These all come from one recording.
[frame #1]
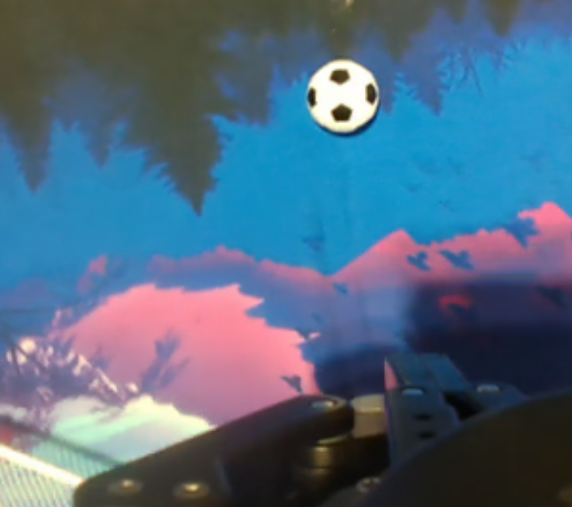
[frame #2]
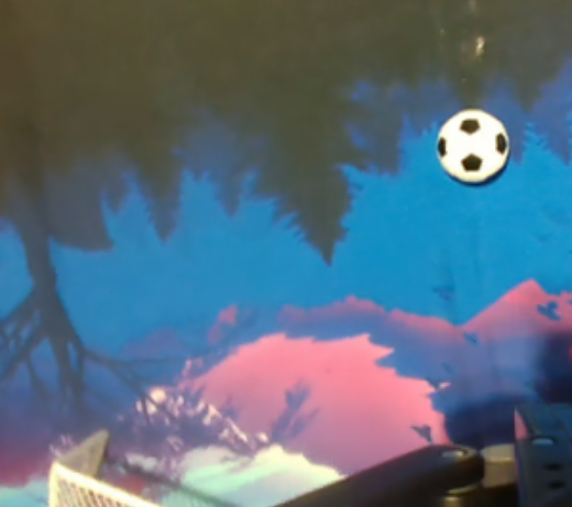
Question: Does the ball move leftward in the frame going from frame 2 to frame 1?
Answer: yes

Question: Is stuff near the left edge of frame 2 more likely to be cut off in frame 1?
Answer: yes

